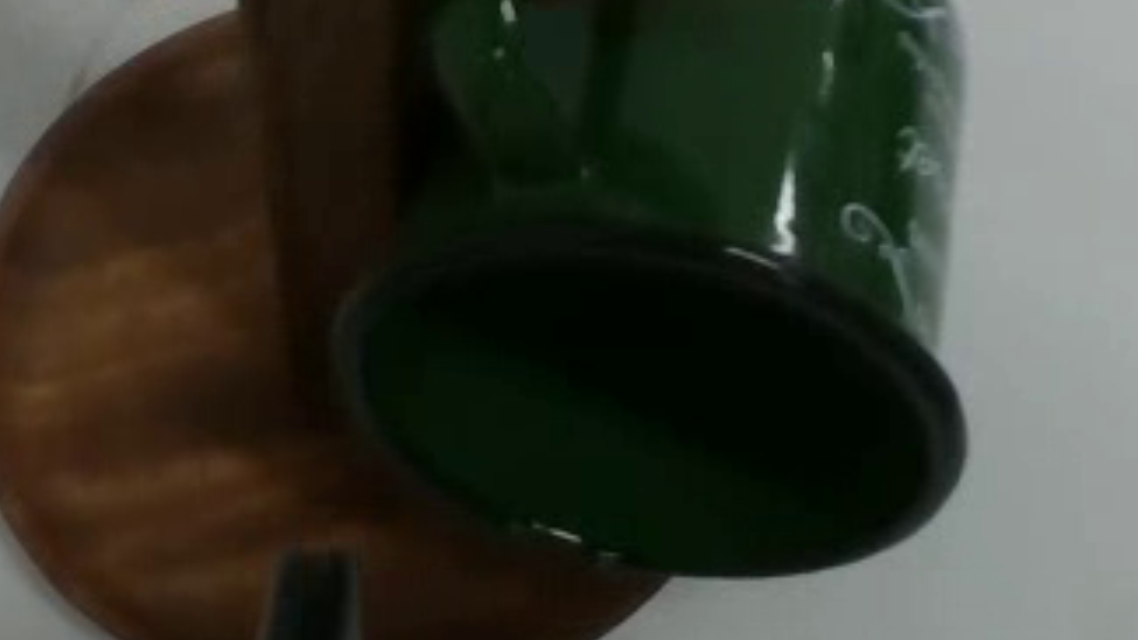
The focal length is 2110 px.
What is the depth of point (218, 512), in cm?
36.4
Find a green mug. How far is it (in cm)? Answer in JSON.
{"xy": [646, 330], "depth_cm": 33.8}
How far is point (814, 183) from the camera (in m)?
0.28
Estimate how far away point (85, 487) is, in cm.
36.6
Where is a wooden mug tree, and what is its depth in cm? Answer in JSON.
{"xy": [183, 232], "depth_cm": 38.6}
